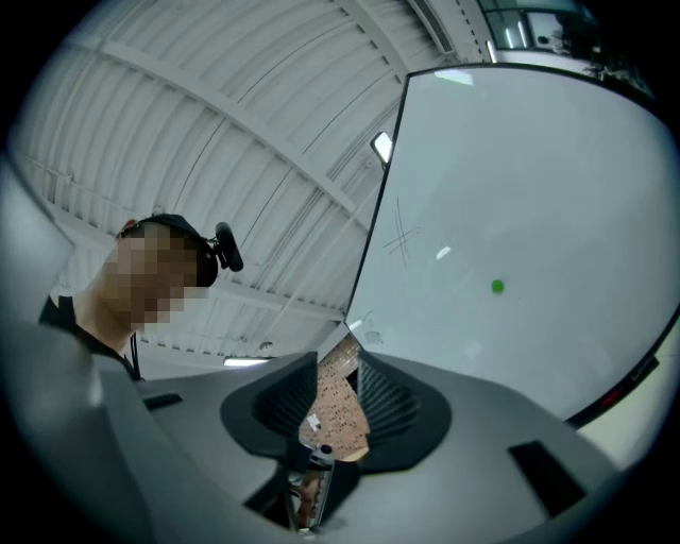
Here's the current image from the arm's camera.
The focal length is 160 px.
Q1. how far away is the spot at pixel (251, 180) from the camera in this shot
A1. about 127cm

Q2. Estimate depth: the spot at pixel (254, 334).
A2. about 247cm

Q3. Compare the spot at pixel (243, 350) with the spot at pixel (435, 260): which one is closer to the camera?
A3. the spot at pixel (435, 260)

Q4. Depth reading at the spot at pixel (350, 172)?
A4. about 170cm

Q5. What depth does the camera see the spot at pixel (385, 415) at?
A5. about 7cm

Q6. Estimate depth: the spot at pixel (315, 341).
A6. about 364cm

